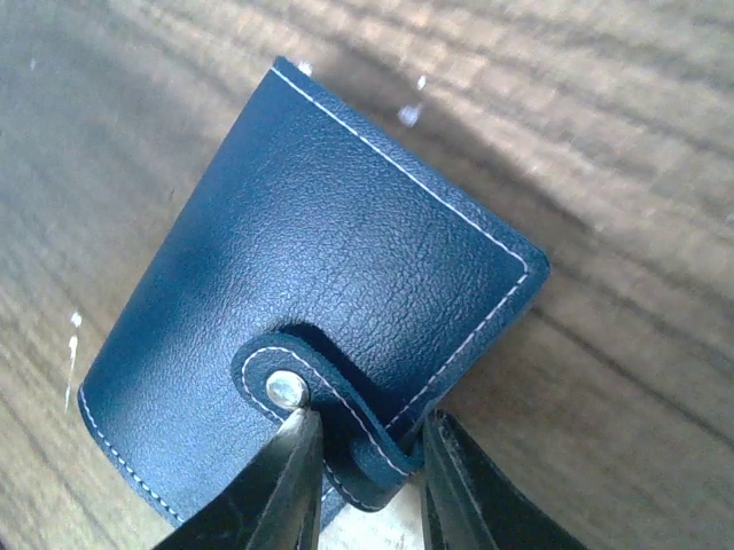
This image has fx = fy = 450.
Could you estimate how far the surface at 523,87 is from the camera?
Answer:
9.7 cm
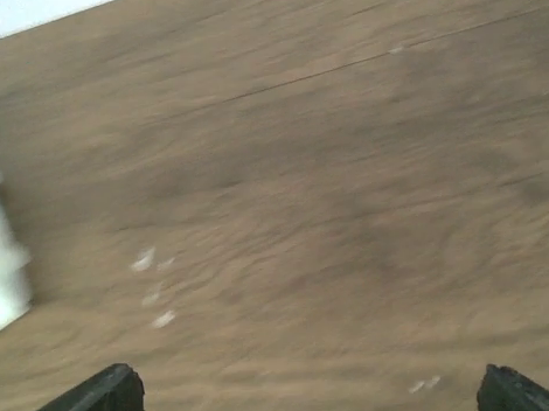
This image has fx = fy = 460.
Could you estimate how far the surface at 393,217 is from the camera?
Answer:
26.5 cm
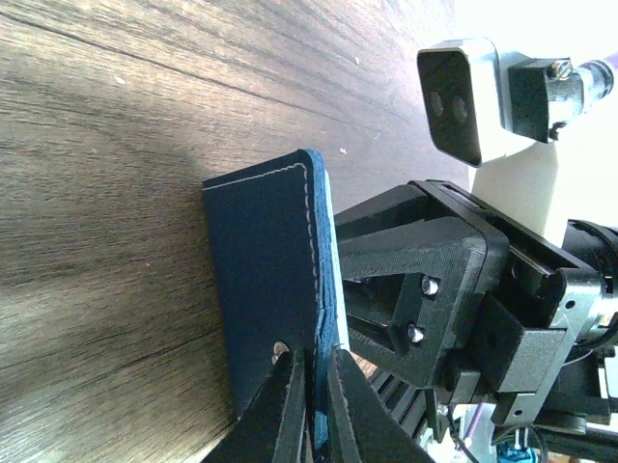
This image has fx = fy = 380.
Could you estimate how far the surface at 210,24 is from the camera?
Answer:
15.2 cm
